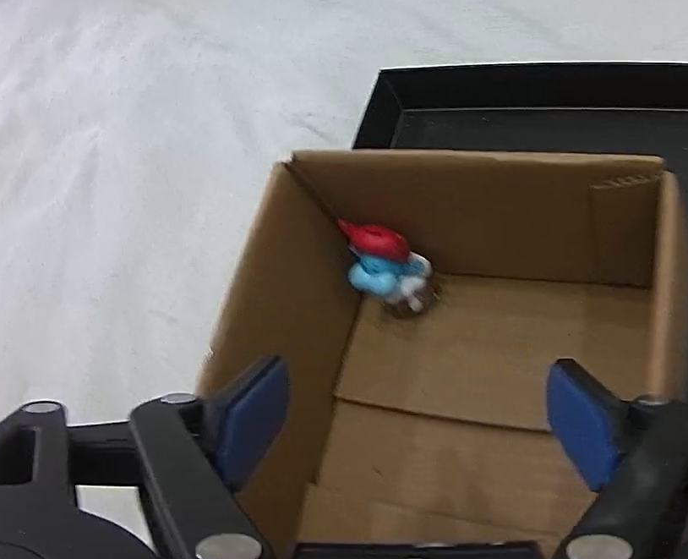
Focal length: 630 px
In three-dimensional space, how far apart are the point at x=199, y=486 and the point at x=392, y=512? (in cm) 21.7 cm
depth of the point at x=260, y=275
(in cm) 24.7 cm
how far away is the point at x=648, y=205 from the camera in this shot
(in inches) 8.2 in
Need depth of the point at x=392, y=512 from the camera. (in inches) 10.7 in
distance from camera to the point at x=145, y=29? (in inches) 22.8 in
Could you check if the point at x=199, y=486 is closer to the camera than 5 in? yes
